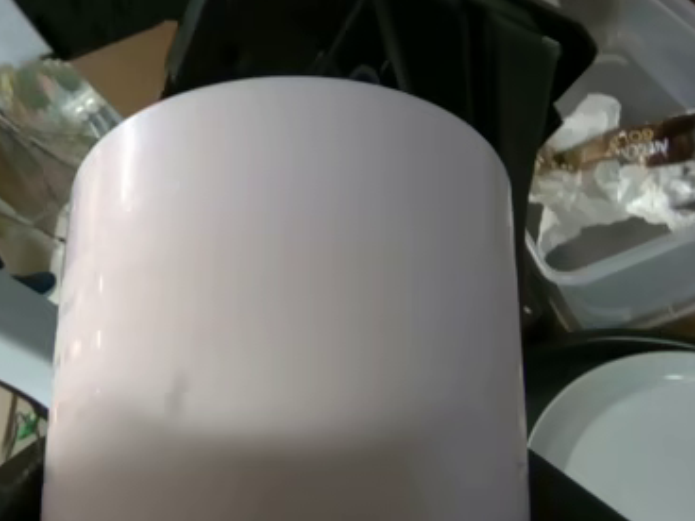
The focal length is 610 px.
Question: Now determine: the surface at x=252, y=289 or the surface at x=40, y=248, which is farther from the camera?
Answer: surface at x=40, y=248

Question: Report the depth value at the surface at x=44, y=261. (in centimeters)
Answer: 255.7

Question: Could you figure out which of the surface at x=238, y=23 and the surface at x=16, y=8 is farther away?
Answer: surface at x=16, y=8

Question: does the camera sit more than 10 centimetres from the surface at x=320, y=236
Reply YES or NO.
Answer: NO

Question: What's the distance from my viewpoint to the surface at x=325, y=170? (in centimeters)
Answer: 7.3

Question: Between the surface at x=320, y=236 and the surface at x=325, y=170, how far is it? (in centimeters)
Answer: 0.8

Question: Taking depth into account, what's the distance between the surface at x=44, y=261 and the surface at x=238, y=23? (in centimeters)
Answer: 275.3

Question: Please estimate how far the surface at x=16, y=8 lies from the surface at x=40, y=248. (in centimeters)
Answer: 267.1

